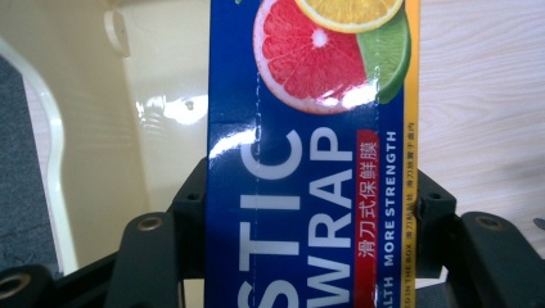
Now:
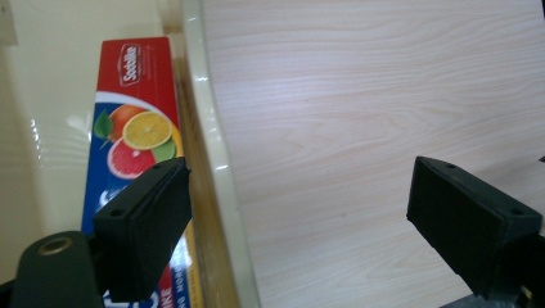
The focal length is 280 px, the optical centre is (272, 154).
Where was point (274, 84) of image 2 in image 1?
hidden
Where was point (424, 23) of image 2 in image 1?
[454, 27]
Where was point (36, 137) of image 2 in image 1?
[140, 122]
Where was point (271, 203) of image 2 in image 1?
hidden
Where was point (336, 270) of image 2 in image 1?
hidden
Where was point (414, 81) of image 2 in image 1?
[440, 80]
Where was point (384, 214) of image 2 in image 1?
hidden
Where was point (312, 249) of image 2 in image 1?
hidden
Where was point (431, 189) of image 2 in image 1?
on the gripper
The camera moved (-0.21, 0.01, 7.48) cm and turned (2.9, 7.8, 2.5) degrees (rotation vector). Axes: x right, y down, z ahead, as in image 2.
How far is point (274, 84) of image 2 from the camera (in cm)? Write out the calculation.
In image 1: hidden, so can't triangulate
Depth by eye ≈ 30.0 cm
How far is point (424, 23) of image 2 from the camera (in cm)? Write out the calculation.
In image 1: (454, 27)
Lens distortion: small
Corrected for the turn = (454, 27) rotated by (-2.9, -7.8, -2.5) degrees = (396, 46)
Disparity in x = 396 − 424 = -28 px
Pixels from centre = 396 − 272 = 124 px
Depth = (focal length × move right − pixels from centre × move ahead) ÷ disparity = (280 × (-0.21) − 124 × 7.48) ÷ (-28) = (-58.8 − 927.52) ÷ (-28) = -986.32 ÷ (-28) = 35.2 cm
